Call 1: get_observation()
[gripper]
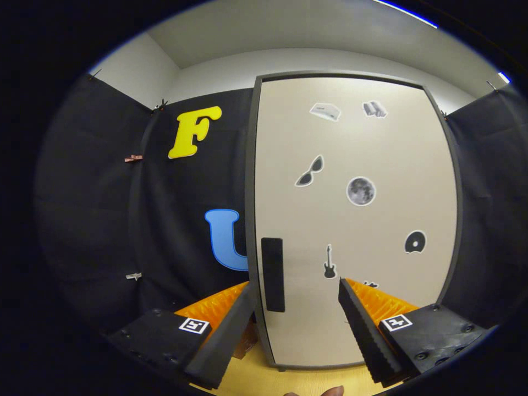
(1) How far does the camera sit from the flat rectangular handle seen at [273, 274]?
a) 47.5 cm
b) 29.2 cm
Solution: b
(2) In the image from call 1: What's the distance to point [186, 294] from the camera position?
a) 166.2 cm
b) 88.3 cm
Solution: b
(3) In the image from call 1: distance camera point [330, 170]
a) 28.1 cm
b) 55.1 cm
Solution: a
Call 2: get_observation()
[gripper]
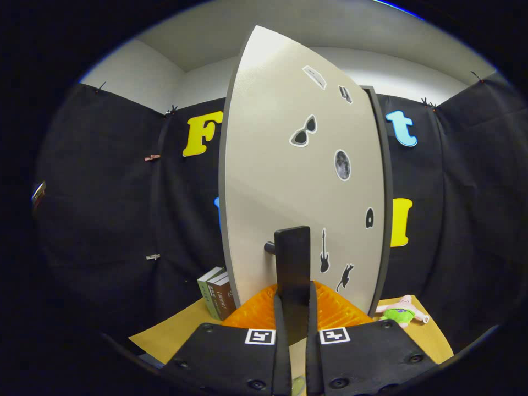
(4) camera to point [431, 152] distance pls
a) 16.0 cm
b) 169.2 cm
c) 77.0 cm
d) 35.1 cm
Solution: c
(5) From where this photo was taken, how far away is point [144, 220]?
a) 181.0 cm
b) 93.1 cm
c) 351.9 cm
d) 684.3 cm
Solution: b
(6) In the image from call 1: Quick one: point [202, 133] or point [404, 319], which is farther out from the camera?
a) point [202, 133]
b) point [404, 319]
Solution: a
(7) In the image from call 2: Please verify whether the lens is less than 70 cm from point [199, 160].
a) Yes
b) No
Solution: b
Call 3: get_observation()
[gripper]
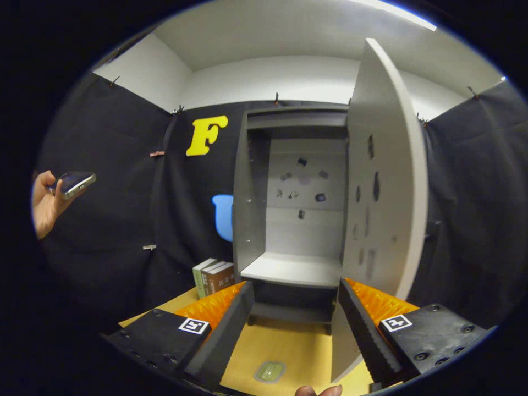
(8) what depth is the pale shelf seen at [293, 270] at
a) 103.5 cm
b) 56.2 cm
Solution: b
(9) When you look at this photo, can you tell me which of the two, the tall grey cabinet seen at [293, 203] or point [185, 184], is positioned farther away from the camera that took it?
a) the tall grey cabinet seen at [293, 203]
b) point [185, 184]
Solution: b
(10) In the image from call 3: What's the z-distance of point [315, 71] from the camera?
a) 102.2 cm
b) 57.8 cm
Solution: a
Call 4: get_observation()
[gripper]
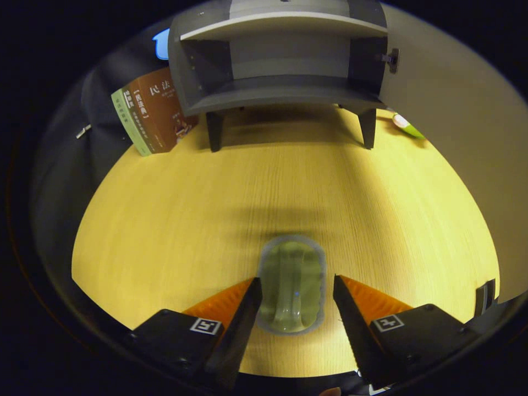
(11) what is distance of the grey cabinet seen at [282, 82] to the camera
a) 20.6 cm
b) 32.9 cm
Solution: b
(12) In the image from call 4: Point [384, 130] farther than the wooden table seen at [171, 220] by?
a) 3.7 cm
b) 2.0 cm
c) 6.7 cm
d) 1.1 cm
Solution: c
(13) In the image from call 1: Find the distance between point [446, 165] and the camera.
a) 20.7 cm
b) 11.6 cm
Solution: a
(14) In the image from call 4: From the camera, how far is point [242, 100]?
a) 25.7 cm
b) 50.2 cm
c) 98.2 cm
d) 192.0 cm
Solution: a
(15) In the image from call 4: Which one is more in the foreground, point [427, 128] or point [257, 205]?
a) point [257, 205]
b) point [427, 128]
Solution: b
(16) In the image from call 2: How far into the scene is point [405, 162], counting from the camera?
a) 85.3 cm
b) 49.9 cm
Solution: a
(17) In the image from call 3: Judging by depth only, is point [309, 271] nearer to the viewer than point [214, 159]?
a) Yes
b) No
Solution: a
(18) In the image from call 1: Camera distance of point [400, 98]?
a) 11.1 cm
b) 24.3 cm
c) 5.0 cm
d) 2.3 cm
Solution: b
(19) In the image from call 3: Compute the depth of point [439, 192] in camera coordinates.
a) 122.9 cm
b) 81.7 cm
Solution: b
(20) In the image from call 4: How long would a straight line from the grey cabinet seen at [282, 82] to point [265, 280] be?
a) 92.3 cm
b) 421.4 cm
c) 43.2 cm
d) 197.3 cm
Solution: c
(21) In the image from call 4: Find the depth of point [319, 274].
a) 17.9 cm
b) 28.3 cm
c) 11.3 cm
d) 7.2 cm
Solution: a
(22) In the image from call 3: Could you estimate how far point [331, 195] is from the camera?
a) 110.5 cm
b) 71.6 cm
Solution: b
